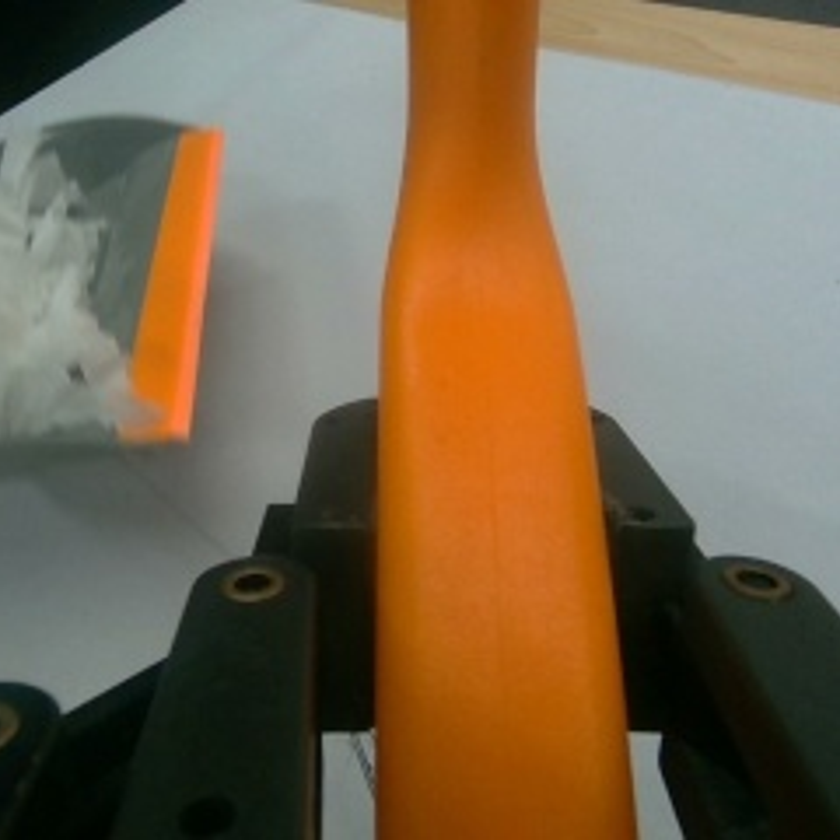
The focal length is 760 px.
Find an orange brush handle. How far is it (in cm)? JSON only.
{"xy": [502, 743], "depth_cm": 6.6}
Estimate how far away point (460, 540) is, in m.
0.07
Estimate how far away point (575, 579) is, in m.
0.07
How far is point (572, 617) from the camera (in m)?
0.07
